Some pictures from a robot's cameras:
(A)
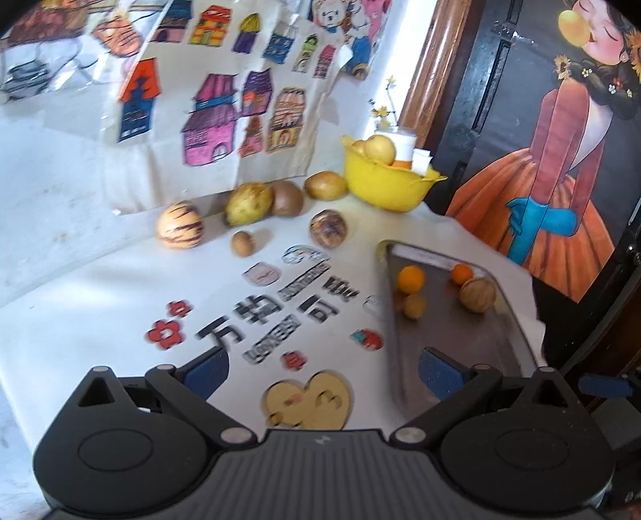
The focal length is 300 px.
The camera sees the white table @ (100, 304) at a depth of 8 inches.
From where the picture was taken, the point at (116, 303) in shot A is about 8 inches away.
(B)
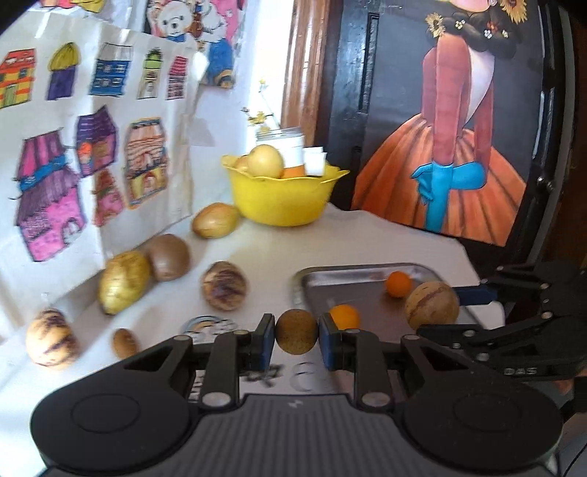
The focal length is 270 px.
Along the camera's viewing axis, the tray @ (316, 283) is 13 inches out.
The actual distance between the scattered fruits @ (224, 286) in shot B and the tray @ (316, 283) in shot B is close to 5 inches.
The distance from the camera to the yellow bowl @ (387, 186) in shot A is 20 inches.
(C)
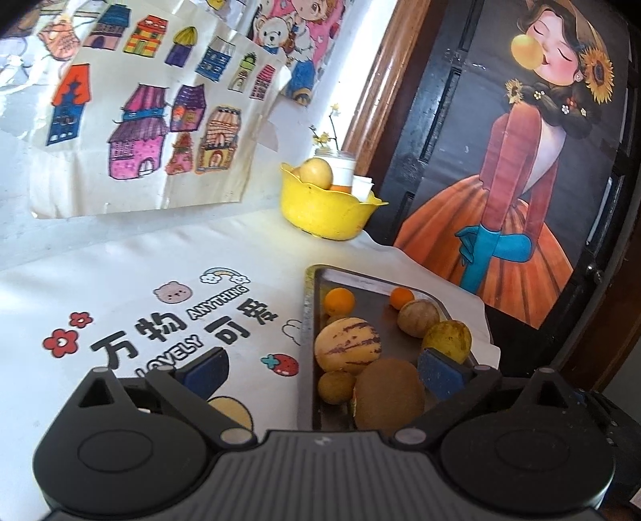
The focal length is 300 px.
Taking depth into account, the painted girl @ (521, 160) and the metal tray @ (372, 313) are 29 inches apart.
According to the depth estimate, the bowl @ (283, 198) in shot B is 16 inches from the camera.
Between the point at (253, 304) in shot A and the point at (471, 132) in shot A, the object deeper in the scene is the point at (471, 132) in shot A.
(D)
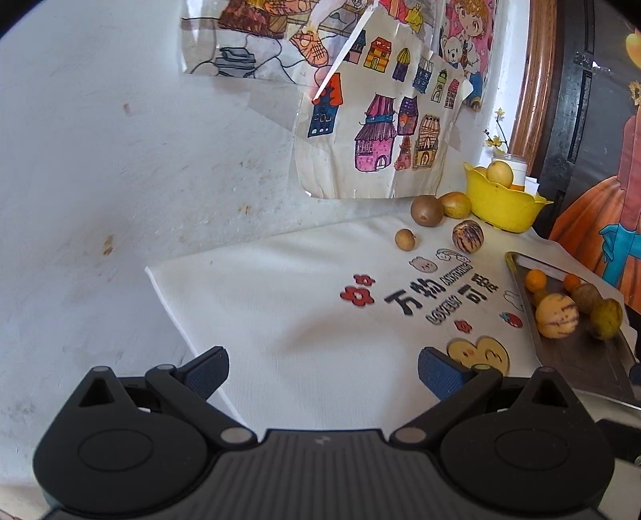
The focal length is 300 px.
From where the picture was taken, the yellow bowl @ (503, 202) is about 20 inches away.
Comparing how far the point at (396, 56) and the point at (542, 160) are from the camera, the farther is the point at (542, 160).
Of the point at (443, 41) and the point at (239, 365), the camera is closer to the point at (239, 365).
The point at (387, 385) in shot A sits 9 inches from the camera.
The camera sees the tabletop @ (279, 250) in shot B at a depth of 16 inches.
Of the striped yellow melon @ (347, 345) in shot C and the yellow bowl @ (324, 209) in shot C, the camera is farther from the yellow bowl.
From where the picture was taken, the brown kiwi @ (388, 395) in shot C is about 7 inches away.
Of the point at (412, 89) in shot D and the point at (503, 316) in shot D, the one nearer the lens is the point at (503, 316) in shot D.
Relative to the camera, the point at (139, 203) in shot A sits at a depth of 10 inches.
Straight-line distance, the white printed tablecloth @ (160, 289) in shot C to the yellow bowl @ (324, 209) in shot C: 12 inches.
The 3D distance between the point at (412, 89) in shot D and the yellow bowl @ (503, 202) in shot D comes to 12 inches.
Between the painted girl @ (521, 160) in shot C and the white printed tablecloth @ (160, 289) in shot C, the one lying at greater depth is the painted girl.
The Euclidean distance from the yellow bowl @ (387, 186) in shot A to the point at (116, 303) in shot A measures 18 inches.
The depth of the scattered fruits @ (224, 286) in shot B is 10 inches.
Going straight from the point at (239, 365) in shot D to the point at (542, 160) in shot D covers 39 inches.
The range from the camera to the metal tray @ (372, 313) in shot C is 14 inches.
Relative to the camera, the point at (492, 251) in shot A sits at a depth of 23 inches.
